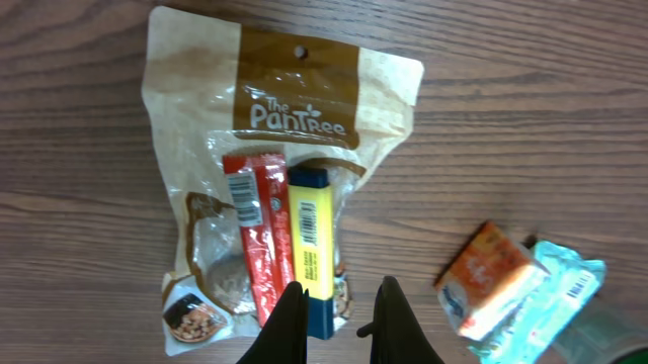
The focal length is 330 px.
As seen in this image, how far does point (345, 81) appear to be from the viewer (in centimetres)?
18.9

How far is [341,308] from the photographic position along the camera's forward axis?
0.249 m

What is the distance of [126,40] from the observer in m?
0.180

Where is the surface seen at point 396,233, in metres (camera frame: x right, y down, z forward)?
(0.055, 0.039, 0.255)

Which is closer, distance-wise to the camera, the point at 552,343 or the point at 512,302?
the point at 512,302

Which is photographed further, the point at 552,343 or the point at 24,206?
the point at 552,343

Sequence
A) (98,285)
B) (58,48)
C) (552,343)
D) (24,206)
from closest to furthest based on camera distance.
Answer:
(58,48) → (24,206) → (98,285) → (552,343)

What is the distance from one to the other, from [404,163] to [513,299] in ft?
0.403

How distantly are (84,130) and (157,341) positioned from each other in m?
0.181

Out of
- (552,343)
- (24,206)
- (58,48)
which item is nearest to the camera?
(58,48)

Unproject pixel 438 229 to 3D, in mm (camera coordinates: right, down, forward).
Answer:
(90, 36, 259)

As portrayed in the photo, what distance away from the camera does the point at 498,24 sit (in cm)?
20.0

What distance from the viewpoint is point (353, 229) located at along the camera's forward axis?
250 mm

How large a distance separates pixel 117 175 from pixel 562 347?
394 millimetres

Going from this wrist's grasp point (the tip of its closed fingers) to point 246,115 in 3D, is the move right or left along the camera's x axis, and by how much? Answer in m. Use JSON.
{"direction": "left", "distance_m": 0.039}

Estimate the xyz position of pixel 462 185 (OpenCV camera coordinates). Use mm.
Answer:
(102, 2, 245)

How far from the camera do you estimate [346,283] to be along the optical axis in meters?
0.257

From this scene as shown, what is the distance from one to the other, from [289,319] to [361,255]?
0.197m

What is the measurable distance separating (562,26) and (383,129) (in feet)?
0.435

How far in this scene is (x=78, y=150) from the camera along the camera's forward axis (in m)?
0.201

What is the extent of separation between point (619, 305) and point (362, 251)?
0.916 feet

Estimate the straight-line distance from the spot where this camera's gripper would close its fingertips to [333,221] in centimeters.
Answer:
10.0

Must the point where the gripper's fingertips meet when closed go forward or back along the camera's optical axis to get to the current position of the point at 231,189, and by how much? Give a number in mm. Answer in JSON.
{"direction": "forward", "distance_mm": 86}

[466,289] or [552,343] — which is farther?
[552,343]

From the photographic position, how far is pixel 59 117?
192 millimetres

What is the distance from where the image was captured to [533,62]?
0.213 meters

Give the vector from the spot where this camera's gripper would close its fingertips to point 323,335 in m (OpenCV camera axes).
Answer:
(0.000, 0.066, 0.120)
